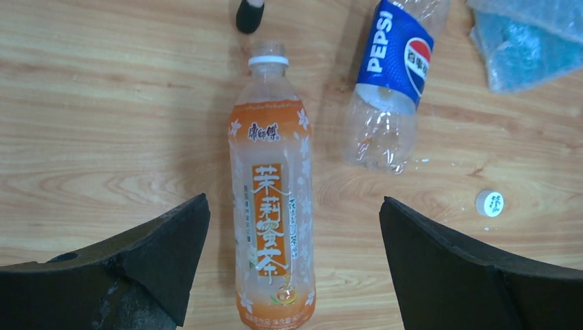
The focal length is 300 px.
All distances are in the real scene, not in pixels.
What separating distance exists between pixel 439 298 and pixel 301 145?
0.14 meters

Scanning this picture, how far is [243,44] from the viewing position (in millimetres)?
253

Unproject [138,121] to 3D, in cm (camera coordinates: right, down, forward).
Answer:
(-12.6, -3.7, 23.5)

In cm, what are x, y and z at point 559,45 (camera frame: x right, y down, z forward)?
(24.2, -11.3, 27.1)

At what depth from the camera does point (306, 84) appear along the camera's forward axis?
0.894 feet

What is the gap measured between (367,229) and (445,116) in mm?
150

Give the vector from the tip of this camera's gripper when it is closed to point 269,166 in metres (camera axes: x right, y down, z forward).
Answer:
(-0.018, -0.018, 0.056)

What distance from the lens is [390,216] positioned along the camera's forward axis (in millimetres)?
134

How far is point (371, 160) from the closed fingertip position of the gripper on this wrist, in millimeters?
118

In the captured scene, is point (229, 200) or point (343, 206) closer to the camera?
point (229, 200)

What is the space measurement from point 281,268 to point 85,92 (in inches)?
7.77

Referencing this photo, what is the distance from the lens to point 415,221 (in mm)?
109

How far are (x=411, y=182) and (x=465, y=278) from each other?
0.25 meters

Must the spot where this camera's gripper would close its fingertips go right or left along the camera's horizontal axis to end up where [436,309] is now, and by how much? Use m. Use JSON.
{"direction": "right", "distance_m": 0.044}

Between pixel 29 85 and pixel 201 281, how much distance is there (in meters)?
0.20

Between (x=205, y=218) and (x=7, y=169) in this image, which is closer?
(x=205, y=218)

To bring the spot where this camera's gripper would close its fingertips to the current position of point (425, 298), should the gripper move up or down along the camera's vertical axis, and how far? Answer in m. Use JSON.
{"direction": "down", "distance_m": 0.026}

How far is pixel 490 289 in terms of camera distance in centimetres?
6.6

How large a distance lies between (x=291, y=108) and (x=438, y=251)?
5.63 inches

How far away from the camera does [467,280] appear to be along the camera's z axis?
0.07 m

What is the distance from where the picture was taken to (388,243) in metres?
0.14

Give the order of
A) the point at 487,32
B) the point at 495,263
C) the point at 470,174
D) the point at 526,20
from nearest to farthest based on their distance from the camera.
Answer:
the point at 495,263 < the point at 526,20 < the point at 487,32 < the point at 470,174

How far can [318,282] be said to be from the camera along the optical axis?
0.29 m

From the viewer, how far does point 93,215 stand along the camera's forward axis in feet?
0.76

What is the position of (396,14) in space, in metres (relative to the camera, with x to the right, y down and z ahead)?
(0.085, -0.131, 0.251)

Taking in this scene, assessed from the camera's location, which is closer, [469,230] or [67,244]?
[67,244]

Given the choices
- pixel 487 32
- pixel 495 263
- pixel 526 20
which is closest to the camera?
pixel 495 263
